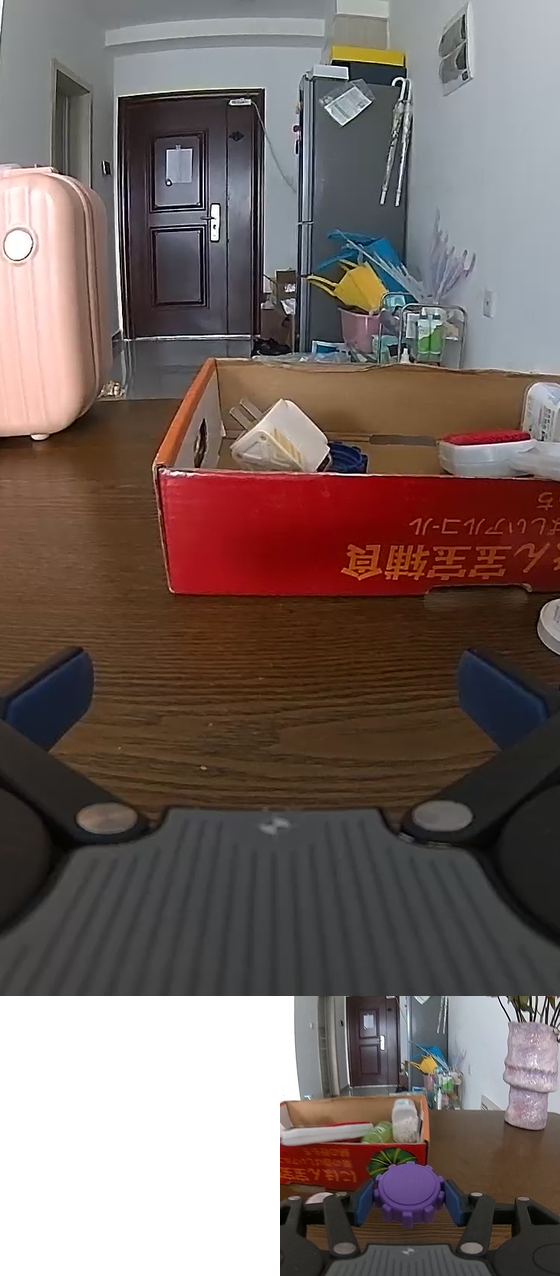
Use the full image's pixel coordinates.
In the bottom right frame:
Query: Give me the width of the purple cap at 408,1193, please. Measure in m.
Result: ~0.044 metres
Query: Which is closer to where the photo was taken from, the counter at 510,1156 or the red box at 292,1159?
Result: The red box
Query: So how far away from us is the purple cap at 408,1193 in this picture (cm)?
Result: ~13.2 centimetres
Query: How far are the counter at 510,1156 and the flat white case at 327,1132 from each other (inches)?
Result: ~11.3 inches
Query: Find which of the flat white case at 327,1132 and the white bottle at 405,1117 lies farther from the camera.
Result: The white bottle
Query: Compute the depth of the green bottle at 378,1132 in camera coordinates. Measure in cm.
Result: ~36.2 centimetres
